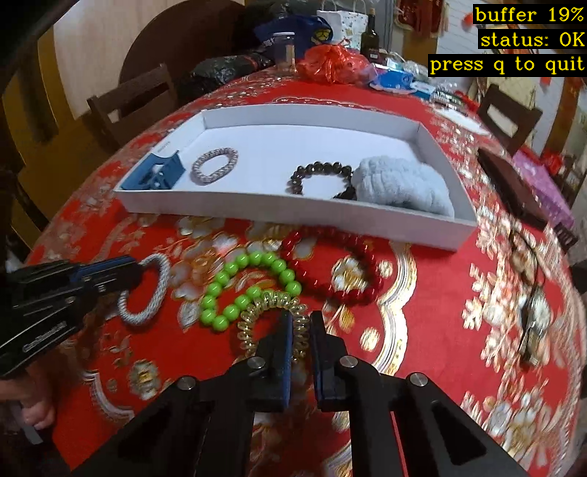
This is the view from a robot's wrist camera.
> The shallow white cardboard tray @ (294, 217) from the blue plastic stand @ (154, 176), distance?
149 mm.
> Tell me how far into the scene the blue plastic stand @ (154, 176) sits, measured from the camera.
182 mm.
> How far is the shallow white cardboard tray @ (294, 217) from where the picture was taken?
164 mm.
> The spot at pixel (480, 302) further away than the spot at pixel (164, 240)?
No.
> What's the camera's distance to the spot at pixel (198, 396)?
61 mm.
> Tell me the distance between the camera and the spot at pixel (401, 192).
131 mm.
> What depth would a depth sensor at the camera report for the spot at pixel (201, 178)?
208 mm.
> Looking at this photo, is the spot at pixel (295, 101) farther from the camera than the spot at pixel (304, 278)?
Yes.
